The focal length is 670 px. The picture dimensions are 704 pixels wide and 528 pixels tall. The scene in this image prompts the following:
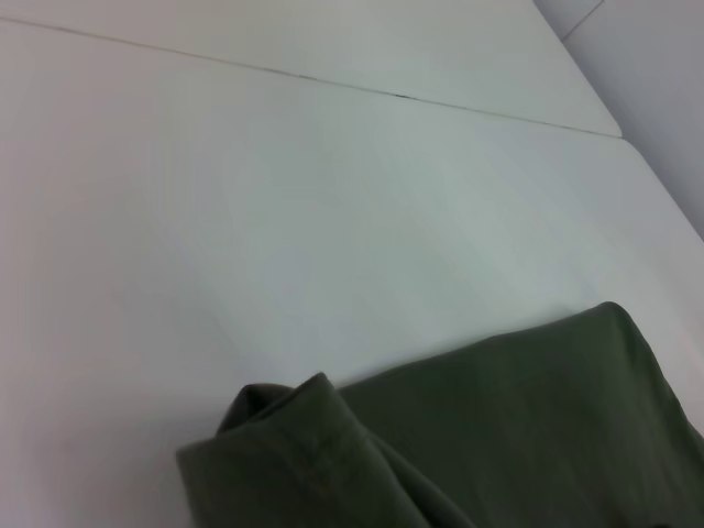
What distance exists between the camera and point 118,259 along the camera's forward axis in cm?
31.4

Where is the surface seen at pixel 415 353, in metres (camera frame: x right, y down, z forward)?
(0.042, 0.051, 0.403)

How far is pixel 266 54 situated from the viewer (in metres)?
0.490

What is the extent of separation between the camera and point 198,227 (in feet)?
1.166

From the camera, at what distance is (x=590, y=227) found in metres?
0.668

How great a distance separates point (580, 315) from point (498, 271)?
0.253ft

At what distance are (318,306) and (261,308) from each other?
39 millimetres

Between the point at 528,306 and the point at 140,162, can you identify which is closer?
the point at 140,162

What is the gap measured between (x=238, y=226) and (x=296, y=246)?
38mm

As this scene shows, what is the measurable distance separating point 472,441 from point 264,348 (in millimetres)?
124

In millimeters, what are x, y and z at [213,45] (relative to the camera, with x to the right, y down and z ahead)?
(-89, -151, 457)

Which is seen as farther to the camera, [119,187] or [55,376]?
[119,187]

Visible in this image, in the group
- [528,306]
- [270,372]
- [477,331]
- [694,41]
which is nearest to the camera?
[270,372]

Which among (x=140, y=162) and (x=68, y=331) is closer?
(x=68, y=331)

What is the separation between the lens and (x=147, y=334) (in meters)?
0.301

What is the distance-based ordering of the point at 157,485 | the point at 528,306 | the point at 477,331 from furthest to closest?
the point at 528,306 → the point at 477,331 → the point at 157,485

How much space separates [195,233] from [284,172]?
9.5cm

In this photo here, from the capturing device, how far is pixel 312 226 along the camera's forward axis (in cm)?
41.2

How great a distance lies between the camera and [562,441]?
413mm

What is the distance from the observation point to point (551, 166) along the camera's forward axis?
69.7 centimetres

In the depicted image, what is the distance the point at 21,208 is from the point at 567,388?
0.341 meters

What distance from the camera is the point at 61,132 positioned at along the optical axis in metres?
0.337

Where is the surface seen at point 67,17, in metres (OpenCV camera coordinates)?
(-0.158, -0.144, 0.386)
